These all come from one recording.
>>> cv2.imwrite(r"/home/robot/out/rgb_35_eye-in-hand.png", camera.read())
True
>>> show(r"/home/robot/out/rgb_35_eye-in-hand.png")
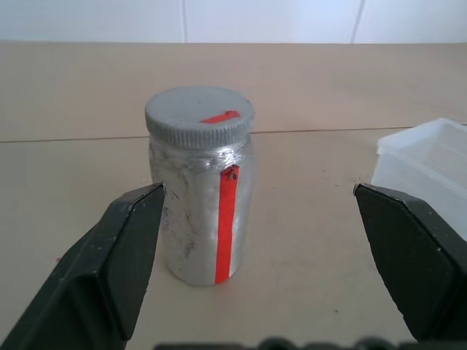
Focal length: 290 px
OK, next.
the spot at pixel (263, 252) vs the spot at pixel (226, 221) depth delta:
0.04 m
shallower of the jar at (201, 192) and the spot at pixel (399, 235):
the spot at pixel (399, 235)
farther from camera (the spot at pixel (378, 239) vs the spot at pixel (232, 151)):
the spot at pixel (232, 151)
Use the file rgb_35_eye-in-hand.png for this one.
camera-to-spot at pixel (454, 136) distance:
0.28 m
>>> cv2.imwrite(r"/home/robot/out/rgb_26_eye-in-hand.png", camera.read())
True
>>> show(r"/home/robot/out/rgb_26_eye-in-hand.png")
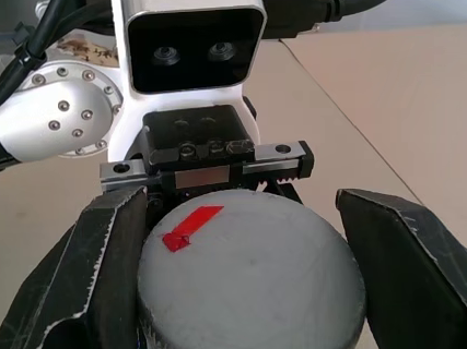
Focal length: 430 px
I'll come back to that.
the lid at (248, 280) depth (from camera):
0.09 m
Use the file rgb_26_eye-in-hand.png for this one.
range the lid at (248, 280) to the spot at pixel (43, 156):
0.18 m
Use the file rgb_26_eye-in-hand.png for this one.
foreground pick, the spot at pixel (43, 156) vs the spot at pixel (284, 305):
the spot at pixel (284, 305)
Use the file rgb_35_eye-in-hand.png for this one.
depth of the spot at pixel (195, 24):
0.60 m
